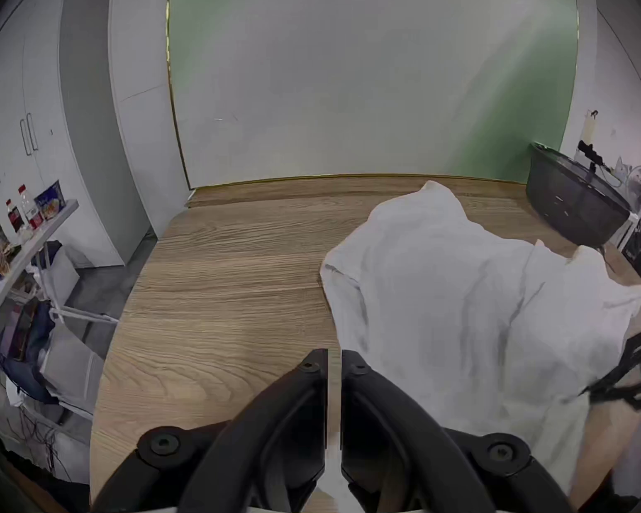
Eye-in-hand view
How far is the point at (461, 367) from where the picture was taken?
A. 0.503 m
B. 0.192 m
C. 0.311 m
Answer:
B
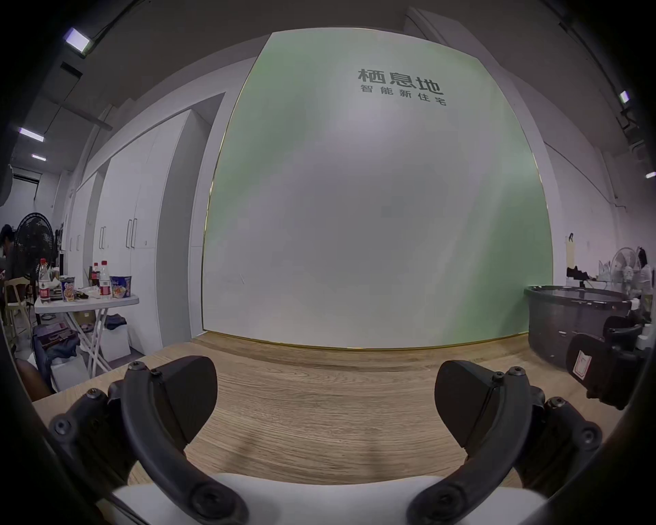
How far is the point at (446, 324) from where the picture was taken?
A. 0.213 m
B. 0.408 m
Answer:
B
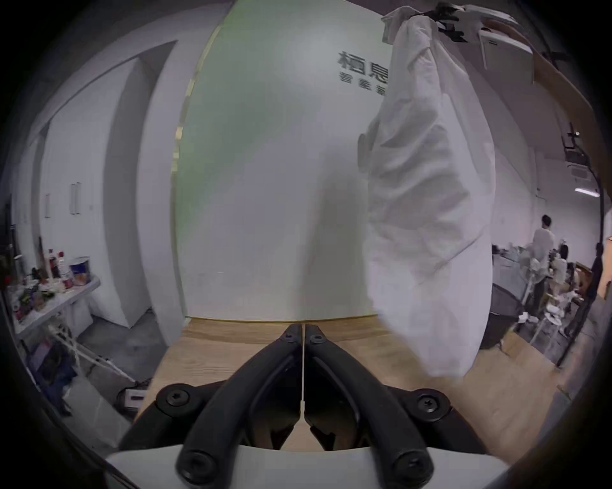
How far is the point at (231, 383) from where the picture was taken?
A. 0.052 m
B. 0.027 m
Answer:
A
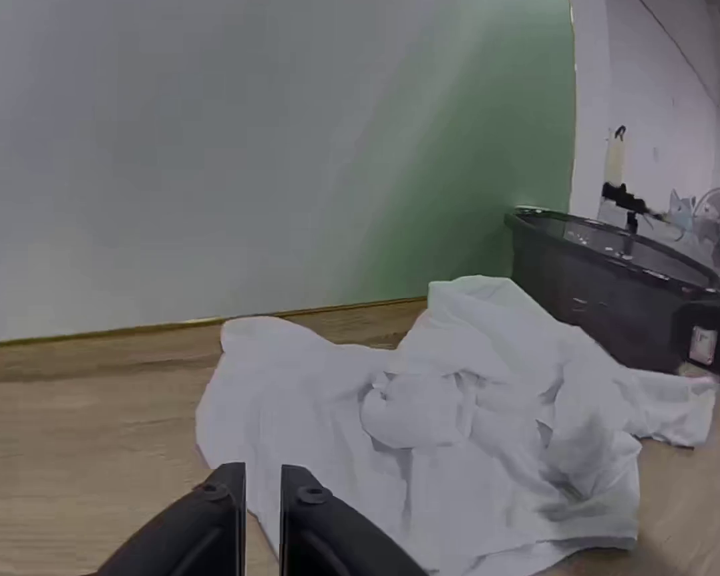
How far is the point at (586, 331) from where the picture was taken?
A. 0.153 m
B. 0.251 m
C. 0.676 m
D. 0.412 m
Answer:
D
